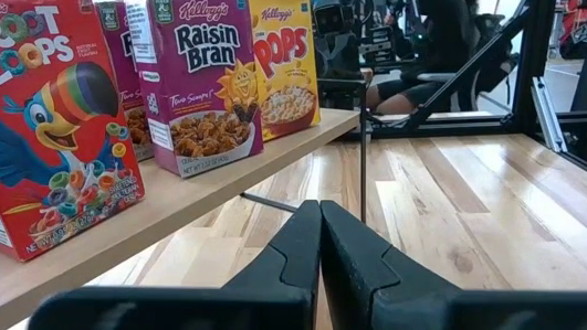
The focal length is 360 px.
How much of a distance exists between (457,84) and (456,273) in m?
0.465

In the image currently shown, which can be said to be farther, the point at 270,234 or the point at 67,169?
the point at 270,234

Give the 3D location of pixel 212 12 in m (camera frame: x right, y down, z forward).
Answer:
(-0.053, -0.100, 0.232)

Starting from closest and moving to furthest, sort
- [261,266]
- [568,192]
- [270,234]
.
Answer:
[261,266] → [270,234] → [568,192]

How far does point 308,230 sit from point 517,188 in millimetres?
534

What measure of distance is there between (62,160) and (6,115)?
3.2 cm

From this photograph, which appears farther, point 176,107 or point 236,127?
point 236,127

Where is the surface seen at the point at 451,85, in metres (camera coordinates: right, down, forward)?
(0.313, -0.158, 0.706)

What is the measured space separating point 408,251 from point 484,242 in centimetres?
8.7

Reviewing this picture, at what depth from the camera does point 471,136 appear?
0.726 m

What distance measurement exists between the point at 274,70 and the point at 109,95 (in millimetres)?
145

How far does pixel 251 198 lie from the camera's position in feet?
1.773

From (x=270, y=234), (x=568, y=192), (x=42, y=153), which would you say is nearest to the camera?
(x=42, y=153)

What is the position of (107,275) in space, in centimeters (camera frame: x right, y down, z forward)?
(-20.4, 12.1, 39.1)

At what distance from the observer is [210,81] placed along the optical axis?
0.794 feet

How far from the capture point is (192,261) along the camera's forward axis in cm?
40.7

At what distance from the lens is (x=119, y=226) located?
0.643 ft

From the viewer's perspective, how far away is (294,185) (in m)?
0.573

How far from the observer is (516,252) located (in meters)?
0.381

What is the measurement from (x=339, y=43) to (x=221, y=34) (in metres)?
0.340

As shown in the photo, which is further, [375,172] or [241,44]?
[375,172]

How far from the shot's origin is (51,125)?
0.171m

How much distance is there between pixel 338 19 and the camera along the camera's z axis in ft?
1.844
